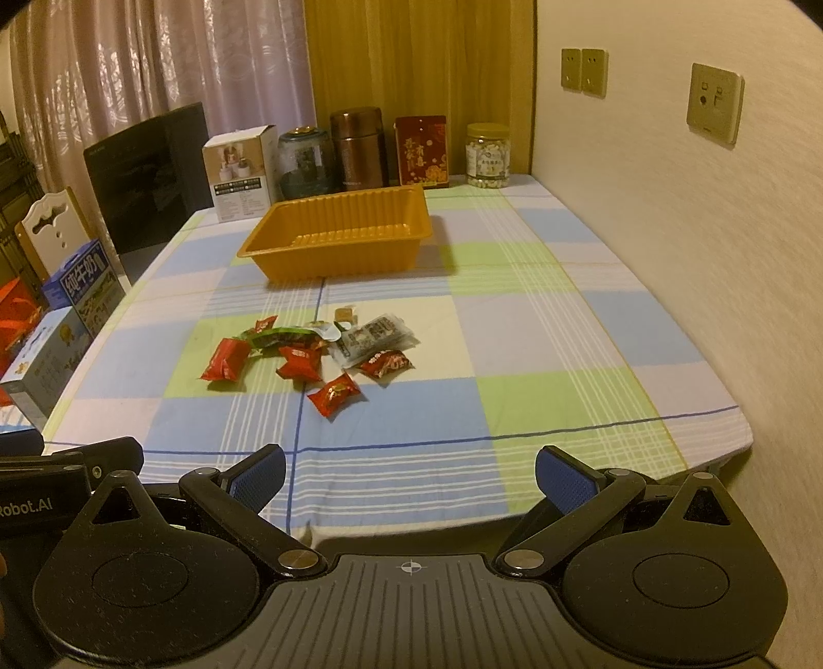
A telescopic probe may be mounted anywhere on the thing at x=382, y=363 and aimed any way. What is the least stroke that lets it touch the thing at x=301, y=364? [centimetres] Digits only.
4
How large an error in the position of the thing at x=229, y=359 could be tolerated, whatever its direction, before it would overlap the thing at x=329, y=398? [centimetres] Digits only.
9
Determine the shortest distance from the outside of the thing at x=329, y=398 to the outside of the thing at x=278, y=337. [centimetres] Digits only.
6
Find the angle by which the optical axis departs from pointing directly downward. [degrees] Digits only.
50
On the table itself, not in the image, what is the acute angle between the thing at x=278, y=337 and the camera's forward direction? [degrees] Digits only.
79
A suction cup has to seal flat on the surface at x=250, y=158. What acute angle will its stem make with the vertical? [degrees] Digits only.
90
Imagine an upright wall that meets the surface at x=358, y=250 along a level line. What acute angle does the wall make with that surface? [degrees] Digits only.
20
